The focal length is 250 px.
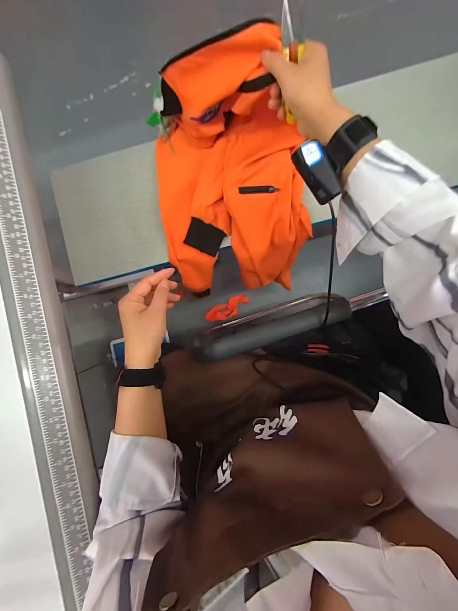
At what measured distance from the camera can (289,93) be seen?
0.32 meters

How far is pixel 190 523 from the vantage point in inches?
11.00

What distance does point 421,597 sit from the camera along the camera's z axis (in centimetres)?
12.3

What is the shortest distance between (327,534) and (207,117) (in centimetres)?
56.8

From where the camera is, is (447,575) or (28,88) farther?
(28,88)

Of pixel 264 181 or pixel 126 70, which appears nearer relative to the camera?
pixel 264 181

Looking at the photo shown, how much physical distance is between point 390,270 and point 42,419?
450mm

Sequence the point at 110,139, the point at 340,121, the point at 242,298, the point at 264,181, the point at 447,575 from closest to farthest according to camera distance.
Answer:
the point at 447,575 → the point at 340,121 → the point at 264,181 → the point at 242,298 → the point at 110,139

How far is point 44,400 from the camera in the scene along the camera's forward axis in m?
0.30

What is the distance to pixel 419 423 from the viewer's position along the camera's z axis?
19.7cm

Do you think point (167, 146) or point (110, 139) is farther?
point (110, 139)

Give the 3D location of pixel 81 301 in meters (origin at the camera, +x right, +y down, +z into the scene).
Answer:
(-0.613, -0.016, 1.051)

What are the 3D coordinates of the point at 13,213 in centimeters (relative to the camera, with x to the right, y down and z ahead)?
(-26.9, -11.5, 31.4)

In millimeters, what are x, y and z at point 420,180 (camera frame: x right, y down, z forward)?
(195, -127, 257)

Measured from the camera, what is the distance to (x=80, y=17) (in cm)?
96.5

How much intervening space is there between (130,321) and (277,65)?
374mm

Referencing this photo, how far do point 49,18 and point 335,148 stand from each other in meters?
1.33

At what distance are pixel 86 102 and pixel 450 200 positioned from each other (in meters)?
1.45

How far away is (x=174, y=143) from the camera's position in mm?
533

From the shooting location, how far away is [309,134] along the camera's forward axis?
1.082ft

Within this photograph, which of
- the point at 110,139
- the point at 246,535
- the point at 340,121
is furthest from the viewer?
the point at 110,139

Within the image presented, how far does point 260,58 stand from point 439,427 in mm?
459

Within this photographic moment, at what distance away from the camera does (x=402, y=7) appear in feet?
3.47
